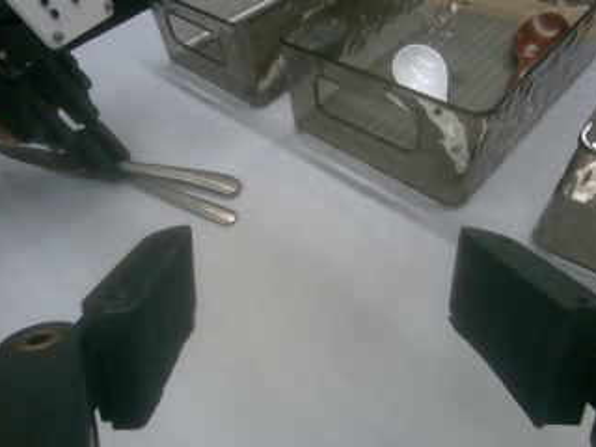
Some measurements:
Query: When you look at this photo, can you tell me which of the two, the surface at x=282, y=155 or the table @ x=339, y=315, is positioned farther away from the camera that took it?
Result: the surface at x=282, y=155
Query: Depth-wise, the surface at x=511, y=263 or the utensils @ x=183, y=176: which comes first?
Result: the surface at x=511, y=263
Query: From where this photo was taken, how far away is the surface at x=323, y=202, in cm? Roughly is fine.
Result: 28cm
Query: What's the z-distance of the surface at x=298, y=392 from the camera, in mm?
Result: 208mm
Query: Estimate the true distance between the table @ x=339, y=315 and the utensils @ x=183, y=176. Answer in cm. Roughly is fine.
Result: 16cm
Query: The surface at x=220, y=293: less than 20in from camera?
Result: yes
